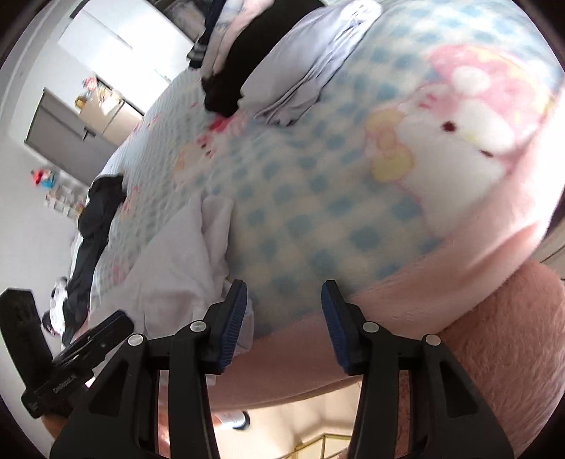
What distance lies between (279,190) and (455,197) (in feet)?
0.388

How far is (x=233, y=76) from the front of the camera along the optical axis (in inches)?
11.17

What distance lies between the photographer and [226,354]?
0.069 metres

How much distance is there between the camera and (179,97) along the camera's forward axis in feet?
2.186

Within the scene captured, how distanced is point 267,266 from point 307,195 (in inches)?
2.19

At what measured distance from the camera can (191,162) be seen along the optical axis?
12.48 inches

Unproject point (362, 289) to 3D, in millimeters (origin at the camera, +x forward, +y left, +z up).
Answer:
(106, -43, -31)

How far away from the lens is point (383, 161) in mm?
115

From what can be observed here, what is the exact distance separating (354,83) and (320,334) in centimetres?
18.9

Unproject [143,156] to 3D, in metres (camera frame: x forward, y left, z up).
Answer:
(0.580, 0.451, 0.242)

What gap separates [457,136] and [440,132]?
1.0cm

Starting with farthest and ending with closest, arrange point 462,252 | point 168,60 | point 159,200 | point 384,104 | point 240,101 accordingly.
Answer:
point 168,60, point 159,200, point 240,101, point 384,104, point 462,252

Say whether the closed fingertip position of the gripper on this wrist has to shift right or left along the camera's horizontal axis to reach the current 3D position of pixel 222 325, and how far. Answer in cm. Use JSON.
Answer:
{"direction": "left", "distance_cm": 2.4}

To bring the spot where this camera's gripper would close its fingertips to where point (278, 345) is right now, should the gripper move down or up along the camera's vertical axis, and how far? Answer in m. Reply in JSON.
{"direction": "down", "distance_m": 0.038}

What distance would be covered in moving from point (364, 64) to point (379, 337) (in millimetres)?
190

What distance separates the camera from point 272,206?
0.159m

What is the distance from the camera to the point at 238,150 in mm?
231

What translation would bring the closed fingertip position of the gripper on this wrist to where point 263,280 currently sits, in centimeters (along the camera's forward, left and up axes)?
(1.4, 1.3, 0.2)

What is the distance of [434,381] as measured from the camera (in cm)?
4.2

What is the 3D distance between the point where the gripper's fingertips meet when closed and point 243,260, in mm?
44

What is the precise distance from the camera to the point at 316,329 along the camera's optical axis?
0.114 meters

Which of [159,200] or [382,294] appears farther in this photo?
[159,200]

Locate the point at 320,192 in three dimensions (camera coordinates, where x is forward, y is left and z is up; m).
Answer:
(0.144, -0.026, 0.025)

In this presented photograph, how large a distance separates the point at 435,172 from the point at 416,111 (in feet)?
0.140

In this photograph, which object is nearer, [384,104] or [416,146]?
[416,146]

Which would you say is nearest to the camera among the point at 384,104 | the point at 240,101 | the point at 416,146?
the point at 416,146

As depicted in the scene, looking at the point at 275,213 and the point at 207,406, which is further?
the point at 275,213
